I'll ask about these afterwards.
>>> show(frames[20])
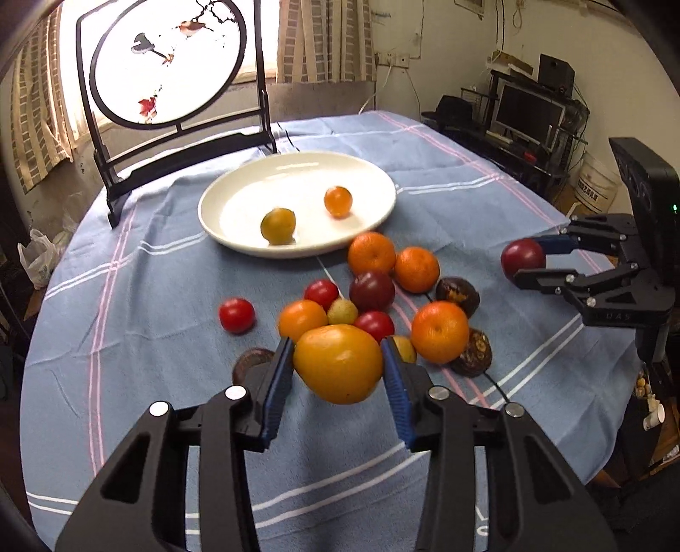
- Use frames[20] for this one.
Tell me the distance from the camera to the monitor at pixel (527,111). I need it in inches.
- 36.0 inches
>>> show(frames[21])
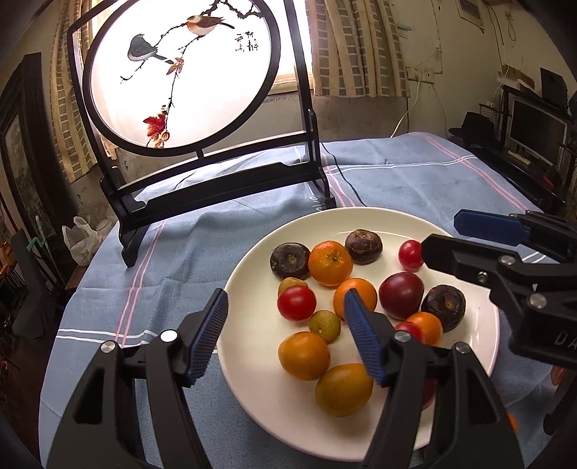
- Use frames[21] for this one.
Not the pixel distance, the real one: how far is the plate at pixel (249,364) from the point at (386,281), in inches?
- 5.1 inches
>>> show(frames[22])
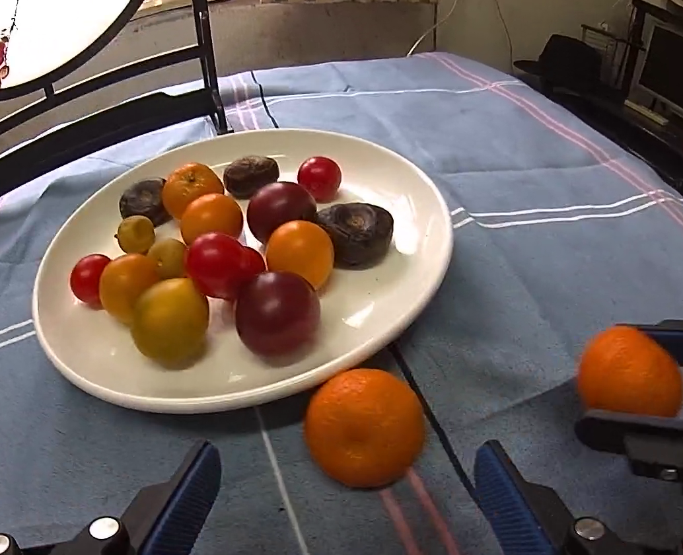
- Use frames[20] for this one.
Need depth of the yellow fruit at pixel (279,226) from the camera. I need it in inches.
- 10.2 inches
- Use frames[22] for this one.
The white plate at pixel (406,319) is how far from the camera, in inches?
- 6.5 inches
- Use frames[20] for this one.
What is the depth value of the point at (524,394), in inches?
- 6.2 inches
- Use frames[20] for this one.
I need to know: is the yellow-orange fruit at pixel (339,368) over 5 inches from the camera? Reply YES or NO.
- NO
